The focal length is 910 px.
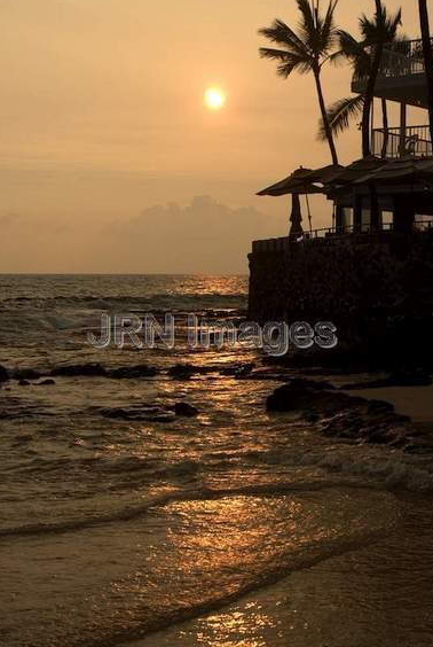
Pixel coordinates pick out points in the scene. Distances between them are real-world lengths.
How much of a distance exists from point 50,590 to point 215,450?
22.0ft

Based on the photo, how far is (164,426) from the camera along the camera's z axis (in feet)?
53.8

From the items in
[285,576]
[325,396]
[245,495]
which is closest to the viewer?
[285,576]

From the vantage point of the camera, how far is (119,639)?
6243 millimetres

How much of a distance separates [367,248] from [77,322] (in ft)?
108

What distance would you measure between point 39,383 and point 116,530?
15.1m

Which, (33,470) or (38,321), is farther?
(38,321)

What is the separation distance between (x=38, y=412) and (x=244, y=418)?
14.2 feet

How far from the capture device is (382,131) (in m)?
36.5

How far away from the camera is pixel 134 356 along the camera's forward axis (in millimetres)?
34012

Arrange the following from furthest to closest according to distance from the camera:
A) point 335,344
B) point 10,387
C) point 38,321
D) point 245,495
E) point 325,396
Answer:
point 38,321
point 335,344
point 10,387
point 325,396
point 245,495

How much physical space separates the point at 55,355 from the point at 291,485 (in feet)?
83.1

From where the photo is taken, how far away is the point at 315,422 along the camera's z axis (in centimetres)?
1562

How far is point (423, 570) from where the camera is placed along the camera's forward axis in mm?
7480

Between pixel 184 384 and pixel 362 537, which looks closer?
pixel 362 537

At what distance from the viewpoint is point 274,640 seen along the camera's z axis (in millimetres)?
6130

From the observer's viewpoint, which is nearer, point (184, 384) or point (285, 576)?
point (285, 576)

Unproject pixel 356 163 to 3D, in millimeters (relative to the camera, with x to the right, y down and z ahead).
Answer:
(4418, -5030, 28837)

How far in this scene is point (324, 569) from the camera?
25.0 feet

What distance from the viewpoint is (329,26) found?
41.0 metres

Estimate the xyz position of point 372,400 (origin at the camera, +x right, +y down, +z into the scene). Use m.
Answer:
(2.88, 1.42, 16.81)

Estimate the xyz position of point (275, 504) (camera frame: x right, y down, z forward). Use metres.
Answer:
(0.64, 1.96, 9.92)

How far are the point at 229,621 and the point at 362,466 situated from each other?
547cm
